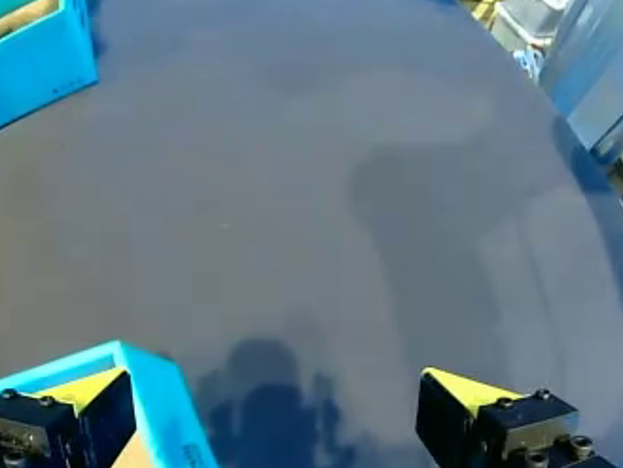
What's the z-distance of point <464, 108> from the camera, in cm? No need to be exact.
It's roughly 51 cm from the lens.
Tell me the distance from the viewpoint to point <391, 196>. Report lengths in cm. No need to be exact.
45 cm from the camera.
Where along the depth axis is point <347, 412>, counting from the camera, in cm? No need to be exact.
It's roughly 35 cm from the lens.
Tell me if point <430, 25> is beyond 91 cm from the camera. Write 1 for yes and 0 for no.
0
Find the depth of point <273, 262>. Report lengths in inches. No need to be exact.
Point <273, 262> sits about 16 in away.
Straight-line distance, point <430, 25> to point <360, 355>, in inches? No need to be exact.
It's about 21 in.
